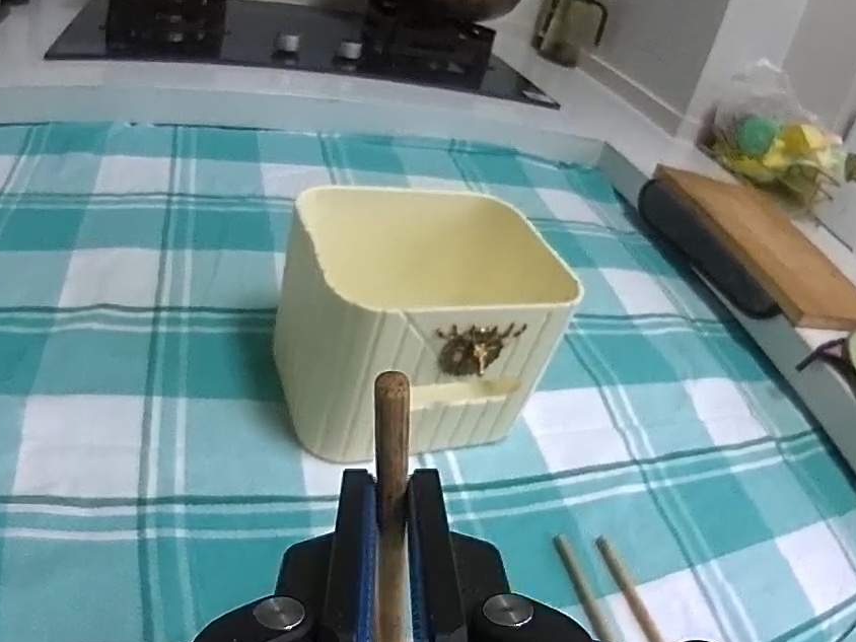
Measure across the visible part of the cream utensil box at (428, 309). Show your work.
Physical size ≈ 17.7 cm
Edges: (422, 451), (434, 191)
Apparent size = √((434 - 422)² + (451 - 191)²) = 260 px
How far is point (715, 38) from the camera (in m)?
0.870
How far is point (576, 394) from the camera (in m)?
0.484
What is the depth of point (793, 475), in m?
0.464
